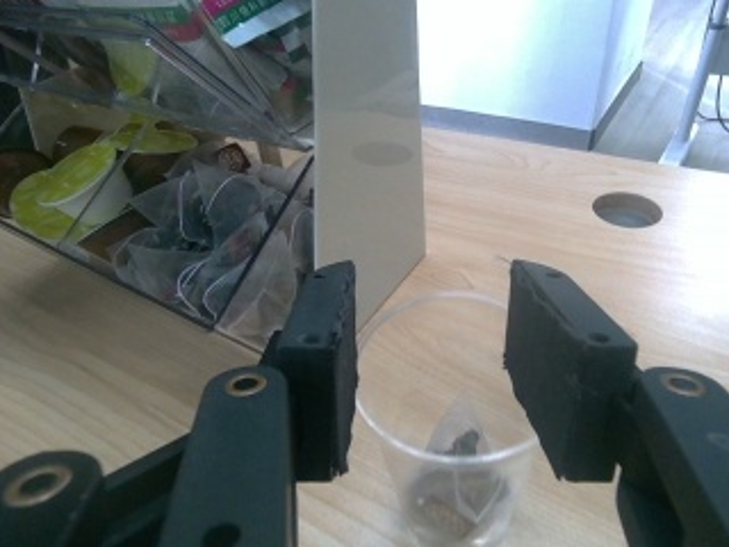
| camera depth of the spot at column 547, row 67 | 1670 millimeters. |
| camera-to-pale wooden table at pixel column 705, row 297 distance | 293 millimeters. |
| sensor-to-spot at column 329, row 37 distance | 207 millimeters. |
